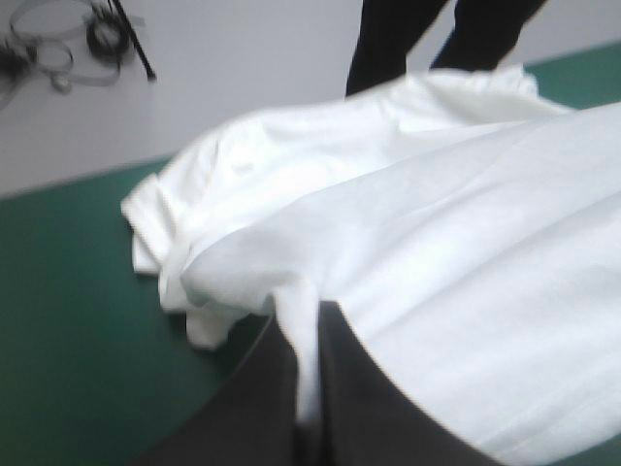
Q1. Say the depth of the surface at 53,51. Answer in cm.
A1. The surface at 53,51 sits about 168 centimeters away.

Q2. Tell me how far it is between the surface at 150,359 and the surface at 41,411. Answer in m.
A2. Roughly 0.08 meters in a straight line.

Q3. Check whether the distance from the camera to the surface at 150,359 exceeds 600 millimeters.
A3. No

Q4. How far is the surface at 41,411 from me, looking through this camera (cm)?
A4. Somewhere near 34 centimeters.

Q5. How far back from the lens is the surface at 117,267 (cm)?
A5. I'd estimate 40 centimeters.

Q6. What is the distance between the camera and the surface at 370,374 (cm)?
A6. It's 8 centimeters away.

